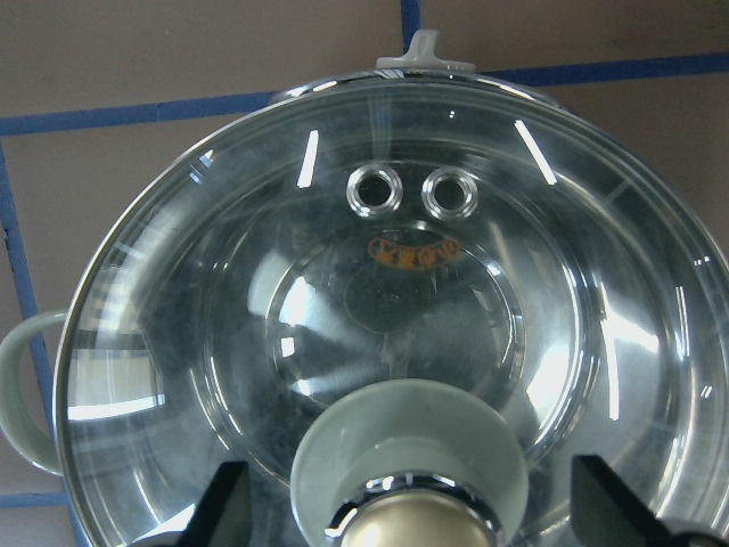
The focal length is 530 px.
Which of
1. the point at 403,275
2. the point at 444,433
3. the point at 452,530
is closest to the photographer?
the point at 452,530

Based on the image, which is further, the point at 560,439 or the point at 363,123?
the point at 560,439

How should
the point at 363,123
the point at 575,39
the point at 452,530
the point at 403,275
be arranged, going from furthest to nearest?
the point at 575,39, the point at 403,275, the point at 363,123, the point at 452,530

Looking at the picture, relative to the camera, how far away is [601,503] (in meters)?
0.122

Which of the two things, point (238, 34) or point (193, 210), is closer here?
point (193, 210)

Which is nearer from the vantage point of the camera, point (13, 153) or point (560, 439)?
point (560, 439)

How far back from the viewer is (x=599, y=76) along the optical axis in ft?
0.920

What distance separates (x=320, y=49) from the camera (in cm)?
28.0

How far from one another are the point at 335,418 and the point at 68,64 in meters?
0.255

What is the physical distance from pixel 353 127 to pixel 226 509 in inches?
4.62

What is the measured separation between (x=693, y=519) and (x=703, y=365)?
0.058m

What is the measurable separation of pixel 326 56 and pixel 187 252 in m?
0.148

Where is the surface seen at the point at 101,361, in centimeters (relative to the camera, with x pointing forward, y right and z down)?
(18.2, -9.3, 3.2)

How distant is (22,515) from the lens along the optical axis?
349mm

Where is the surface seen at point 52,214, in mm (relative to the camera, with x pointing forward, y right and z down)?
(302, -183, -32)

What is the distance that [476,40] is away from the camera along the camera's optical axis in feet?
0.910

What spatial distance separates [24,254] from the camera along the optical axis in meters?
0.308

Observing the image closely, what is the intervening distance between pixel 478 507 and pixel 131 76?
0.902 ft

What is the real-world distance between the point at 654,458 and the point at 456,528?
0.123 m

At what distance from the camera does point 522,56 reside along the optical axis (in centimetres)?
27.9

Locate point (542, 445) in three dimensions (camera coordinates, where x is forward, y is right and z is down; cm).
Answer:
(25.8, 8.4, 8.6)

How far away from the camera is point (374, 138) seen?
6.95 inches

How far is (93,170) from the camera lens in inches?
11.66
